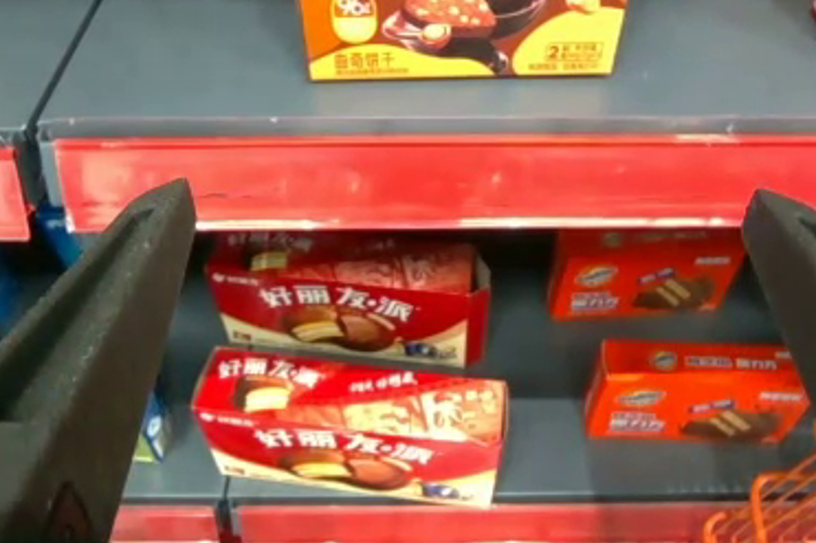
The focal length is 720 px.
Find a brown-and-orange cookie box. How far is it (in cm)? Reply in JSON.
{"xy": [311, 423], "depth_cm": 50.1}
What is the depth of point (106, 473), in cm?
8.5
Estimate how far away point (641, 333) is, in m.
0.68
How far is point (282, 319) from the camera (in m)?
0.63
